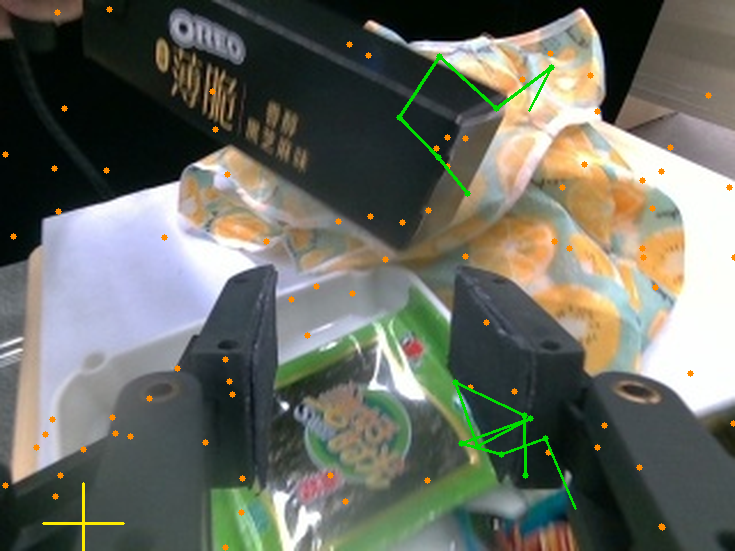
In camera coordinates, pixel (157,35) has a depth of 19.7 cm.
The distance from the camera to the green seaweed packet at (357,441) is 22.7 cm.
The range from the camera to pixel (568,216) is 28.8 cm.
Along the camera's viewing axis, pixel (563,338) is 7.9 cm out.
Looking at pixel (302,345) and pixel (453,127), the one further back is pixel (302,345).
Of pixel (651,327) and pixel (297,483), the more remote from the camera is pixel (651,327).
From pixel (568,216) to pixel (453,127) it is 16.3 cm.
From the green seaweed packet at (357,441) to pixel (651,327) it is 17.6 cm.
